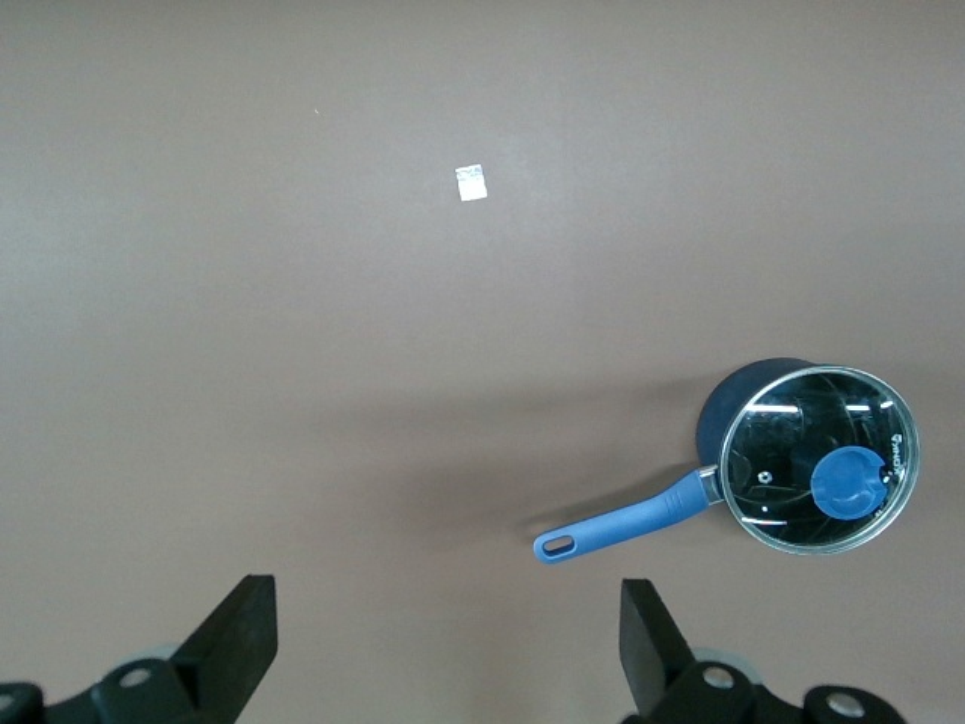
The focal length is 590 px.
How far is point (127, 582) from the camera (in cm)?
62.7
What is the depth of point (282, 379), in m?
0.587
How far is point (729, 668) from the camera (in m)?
0.107
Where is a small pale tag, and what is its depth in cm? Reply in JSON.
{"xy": [471, 181], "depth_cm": 55.1}
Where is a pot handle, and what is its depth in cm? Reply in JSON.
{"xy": [626, 524], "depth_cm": 50.2}
